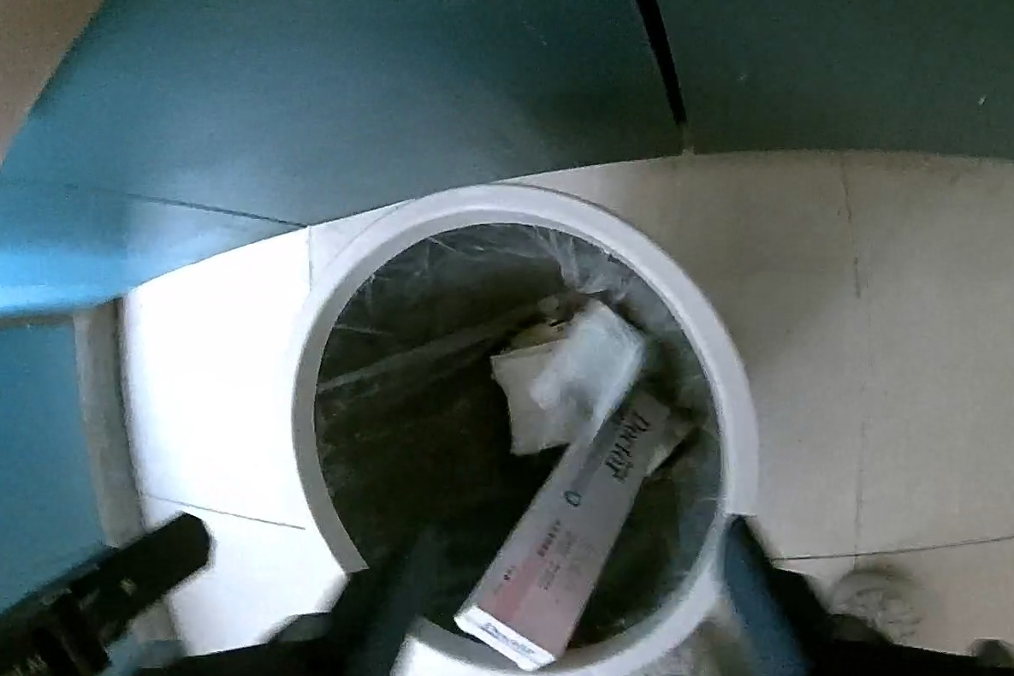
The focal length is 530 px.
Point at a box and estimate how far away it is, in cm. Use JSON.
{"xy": [529, 599], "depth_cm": 25.3}
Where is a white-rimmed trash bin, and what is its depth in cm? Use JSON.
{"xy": [396, 406], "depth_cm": 35.3}
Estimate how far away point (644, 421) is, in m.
0.371
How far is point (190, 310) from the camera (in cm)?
68.1
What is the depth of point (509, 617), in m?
0.239
